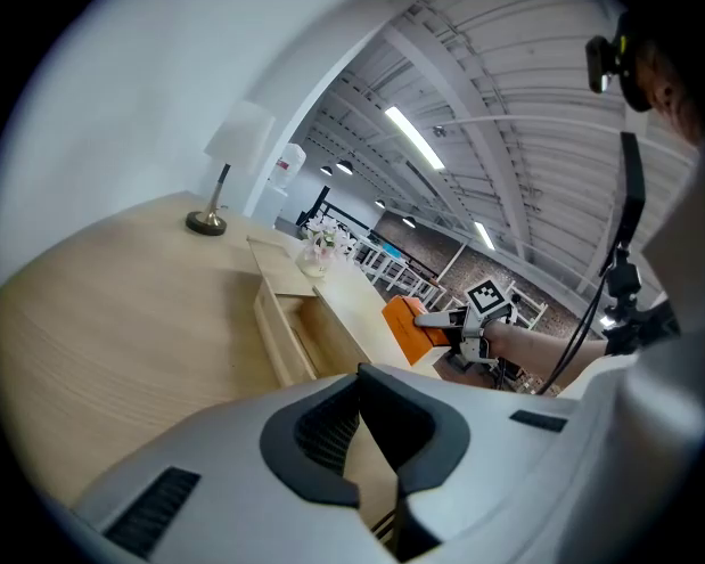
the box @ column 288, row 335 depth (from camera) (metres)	0.214
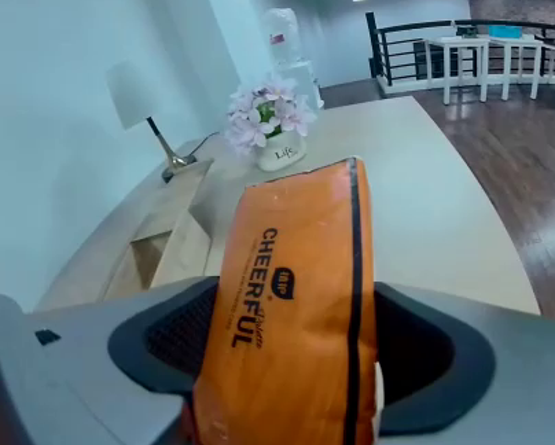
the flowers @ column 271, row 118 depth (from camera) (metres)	0.339
